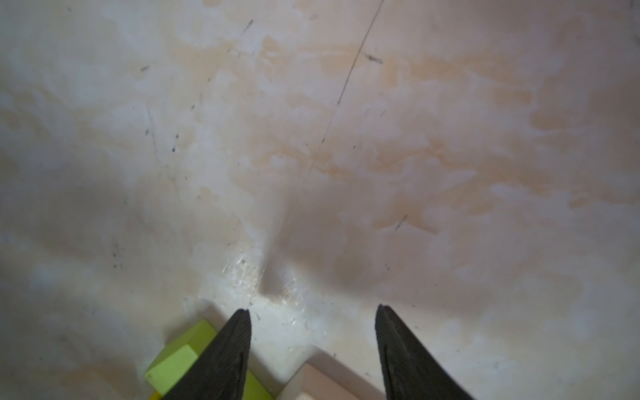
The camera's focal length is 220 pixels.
In my own camera frame, to point at the pale block seen at (311, 384) I have to go down.
